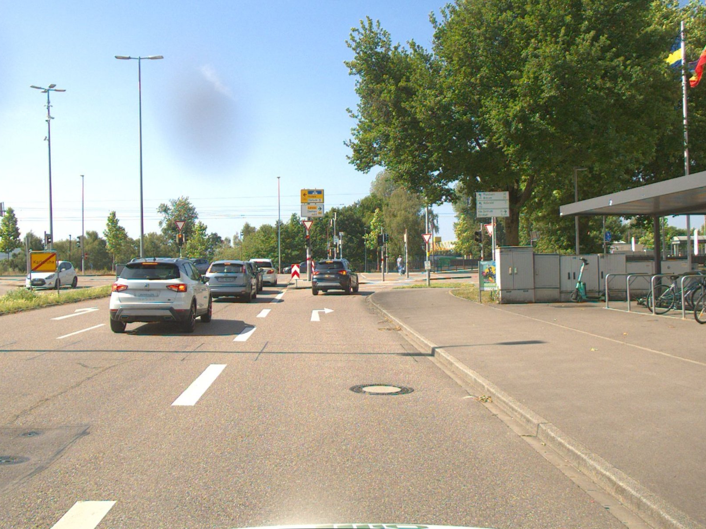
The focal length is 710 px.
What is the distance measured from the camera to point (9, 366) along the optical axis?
10.3 m

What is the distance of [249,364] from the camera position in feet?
34.7

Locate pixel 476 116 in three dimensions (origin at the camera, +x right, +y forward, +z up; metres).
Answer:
(3.85, 22.28, 4.41)

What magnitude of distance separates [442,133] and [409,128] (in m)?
2.06

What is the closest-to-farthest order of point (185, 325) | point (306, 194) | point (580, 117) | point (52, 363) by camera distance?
point (52, 363), point (185, 325), point (580, 117), point (306, 194)

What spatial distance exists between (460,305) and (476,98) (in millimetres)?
6075

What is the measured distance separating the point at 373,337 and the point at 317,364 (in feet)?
12.9

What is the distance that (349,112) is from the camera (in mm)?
27634

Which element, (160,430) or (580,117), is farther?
(580,117)

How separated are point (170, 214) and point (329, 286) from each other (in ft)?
74.4

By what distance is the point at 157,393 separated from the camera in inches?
328

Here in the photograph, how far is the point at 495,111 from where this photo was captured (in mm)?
20747

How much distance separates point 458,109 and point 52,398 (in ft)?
67.0

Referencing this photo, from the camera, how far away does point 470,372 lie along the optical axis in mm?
9473

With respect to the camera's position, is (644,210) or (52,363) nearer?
(52,363)

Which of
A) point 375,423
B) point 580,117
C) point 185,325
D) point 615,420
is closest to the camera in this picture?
point 615,420

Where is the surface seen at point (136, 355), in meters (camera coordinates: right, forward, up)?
(-3.59, 11.73, -1.43)

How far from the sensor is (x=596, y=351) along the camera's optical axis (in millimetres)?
10673

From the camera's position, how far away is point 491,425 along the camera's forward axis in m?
6.80

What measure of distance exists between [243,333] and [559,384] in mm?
8209

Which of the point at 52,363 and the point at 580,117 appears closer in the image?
the point at 52,363

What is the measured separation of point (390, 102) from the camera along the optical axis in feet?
75.6

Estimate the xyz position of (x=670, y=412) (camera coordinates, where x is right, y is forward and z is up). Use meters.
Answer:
(2.90, 6.61, -1.29)
